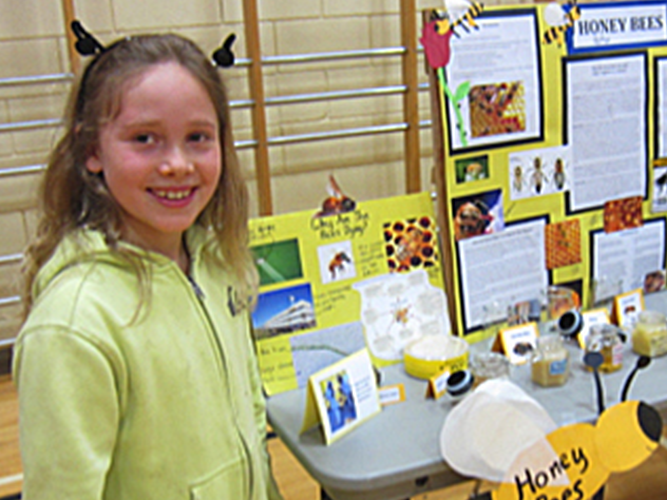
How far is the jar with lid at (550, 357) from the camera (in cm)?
142.1
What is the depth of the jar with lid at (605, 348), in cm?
146.5
